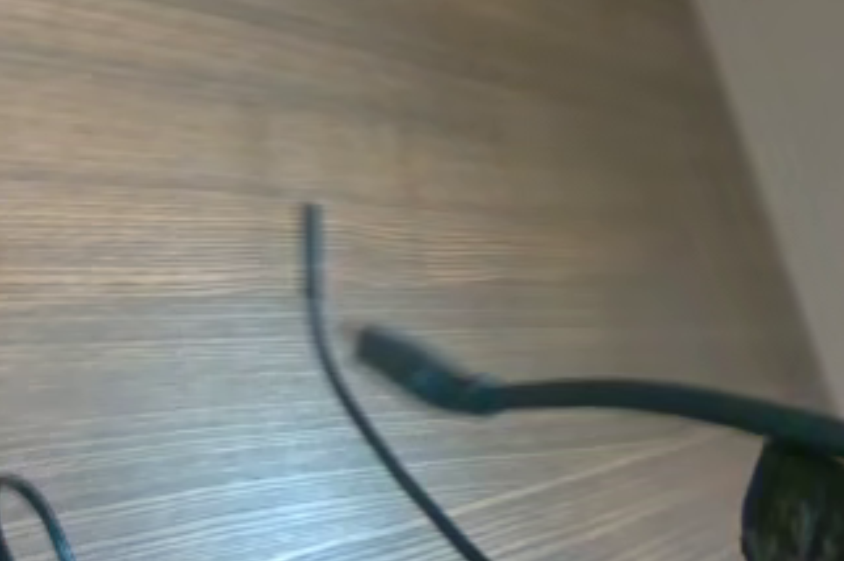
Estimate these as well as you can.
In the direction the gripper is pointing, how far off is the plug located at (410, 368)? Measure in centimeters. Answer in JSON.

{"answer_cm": 29.5}

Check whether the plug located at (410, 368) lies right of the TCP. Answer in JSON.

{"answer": true}

